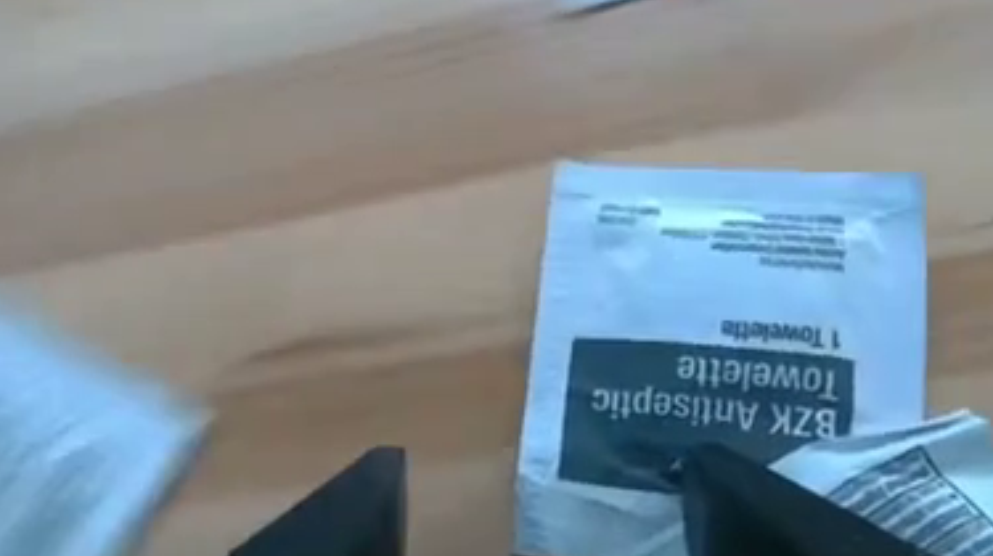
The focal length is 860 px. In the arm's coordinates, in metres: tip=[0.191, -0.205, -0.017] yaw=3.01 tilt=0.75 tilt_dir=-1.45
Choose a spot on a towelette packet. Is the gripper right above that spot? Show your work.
Towelette packet: at (713, 358)
Spot straight below the gripper: (556, 481)
Offset right in the picture ≈ 0.021 m
Offset up in the picture ≈ 0.015 m
Picture right, in the arm's axes = (cos(yaw), sin(yaw)) = (cos(3.01), sin(3.01)) = (-0.991, 0.131)
Picture up, in the arm's axes = (-sin(yaw), cos(yaw)) = (-0.131, -0.991)
Move = offset right · picture right + offset up · picture up = 0.021 · (-0.991, 0.131) + 0.015 · (-0.131, -0.991) = (-0.023, -0.012) m
Goal = tip + move = (0.191, -0.205) + (-0.023, -0.012) = (0.168, -0.217) m
Length of the move = √((-0.023)² + (-0.012)²) = 0.026 m
Lined up (within 0.02 m)? 0.026 ≥ 0.02, so no
